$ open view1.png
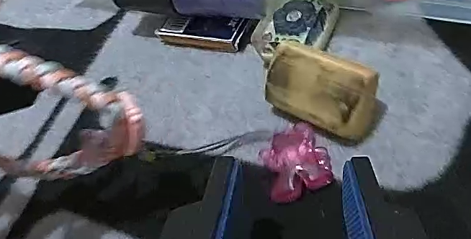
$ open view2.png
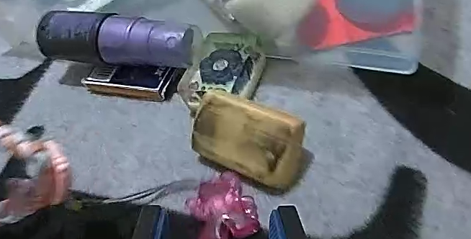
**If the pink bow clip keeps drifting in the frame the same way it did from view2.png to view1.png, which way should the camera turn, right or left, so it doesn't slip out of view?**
right

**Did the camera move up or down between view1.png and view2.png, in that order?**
up

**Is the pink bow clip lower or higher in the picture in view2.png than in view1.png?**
lower

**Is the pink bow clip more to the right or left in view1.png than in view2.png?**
right

